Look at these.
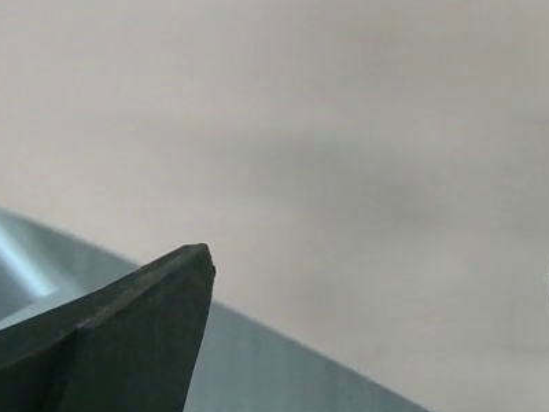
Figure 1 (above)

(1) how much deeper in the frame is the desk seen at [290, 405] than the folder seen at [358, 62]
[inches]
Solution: 2.6 inches
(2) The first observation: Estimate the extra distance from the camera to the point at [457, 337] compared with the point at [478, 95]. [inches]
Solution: 1.3 inches
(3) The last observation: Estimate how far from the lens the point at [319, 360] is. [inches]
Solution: 10.6 inches
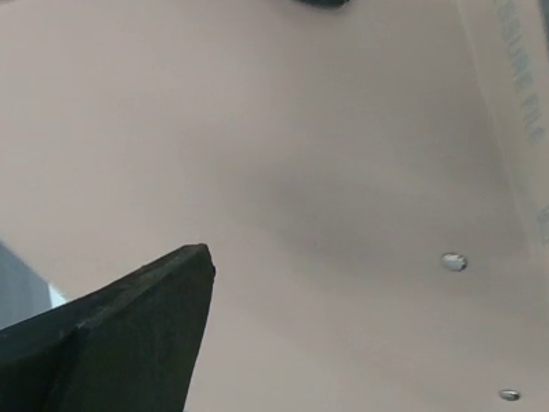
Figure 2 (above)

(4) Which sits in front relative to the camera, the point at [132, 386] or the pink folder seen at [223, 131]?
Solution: the point at [132, 386]
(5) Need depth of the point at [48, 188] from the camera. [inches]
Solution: 8.6 inches
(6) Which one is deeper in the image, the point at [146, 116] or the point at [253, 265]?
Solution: the point at [253, 265]
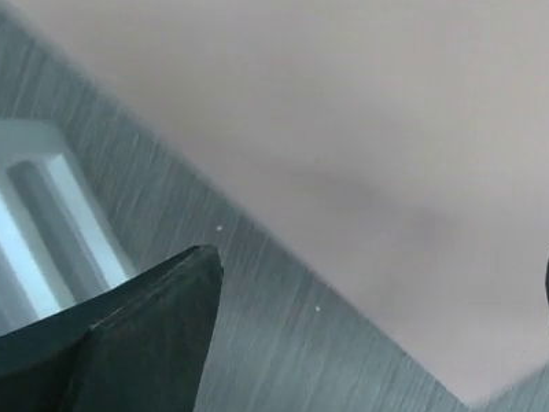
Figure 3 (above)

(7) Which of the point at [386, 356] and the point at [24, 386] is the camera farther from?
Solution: the point at [386, 356]
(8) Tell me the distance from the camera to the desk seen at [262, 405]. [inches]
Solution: 14.3 inches
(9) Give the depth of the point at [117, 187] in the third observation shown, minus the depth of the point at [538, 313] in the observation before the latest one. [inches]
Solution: 8.0 inches
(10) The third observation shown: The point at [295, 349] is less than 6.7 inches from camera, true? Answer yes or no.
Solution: no
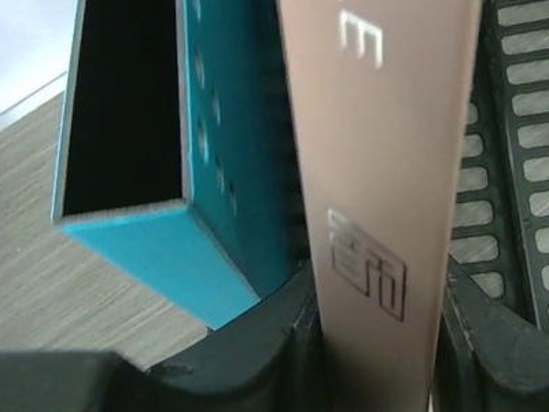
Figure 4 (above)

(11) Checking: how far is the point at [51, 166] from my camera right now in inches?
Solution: 19.9 inches
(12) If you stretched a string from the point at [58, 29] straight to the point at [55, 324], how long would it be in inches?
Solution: 9.2 inches
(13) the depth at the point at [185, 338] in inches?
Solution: 16.6 inches
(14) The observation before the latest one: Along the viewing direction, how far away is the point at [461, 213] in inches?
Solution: 8.6 inches
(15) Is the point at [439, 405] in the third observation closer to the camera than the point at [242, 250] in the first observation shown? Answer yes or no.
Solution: no
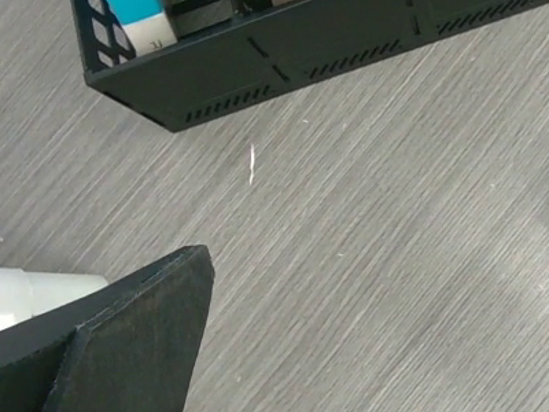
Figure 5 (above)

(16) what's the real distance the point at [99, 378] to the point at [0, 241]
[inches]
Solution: 14.1 inches
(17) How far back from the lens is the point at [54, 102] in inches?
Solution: 17.0 inches
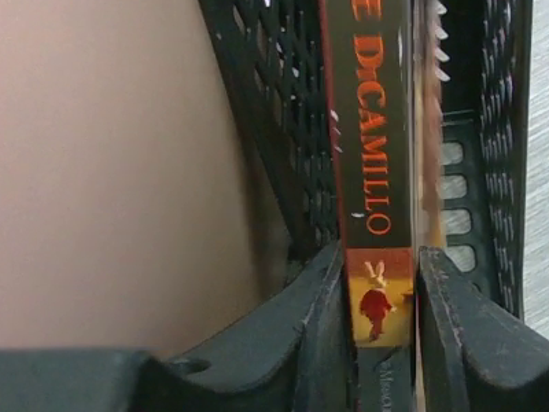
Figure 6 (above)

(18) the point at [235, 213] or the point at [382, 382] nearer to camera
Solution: the point at [382, 382]
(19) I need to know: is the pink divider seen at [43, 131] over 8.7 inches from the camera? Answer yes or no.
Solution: no
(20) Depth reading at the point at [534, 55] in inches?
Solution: 15.0 inches
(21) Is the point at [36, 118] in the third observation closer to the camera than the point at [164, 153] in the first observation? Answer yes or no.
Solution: no
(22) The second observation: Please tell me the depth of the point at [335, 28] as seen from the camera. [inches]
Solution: 5.0 inches
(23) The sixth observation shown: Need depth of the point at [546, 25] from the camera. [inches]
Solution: 15.3 inches
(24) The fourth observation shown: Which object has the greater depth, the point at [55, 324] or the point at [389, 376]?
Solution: the point at [55, 324]
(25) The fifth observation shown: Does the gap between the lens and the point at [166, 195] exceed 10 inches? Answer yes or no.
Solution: yes
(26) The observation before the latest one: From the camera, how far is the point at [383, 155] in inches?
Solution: 13.7 inches
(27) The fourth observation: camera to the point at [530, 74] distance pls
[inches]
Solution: 15.0 inches
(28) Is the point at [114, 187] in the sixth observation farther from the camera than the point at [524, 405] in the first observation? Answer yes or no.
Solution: no
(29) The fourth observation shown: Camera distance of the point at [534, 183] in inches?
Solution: 14.1 inches
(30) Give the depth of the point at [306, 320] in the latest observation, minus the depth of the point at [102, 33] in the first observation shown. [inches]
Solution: -6.3 inches
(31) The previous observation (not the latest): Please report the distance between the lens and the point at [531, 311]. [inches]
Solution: 12.1 inches
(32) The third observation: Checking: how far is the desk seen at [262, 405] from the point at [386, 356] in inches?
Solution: 3.1 inches
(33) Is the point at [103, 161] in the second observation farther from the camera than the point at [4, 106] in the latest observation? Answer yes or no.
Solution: yes
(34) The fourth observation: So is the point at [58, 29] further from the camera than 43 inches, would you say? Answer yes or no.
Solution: no
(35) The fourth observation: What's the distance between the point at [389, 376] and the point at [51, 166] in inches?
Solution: 17.9 inches
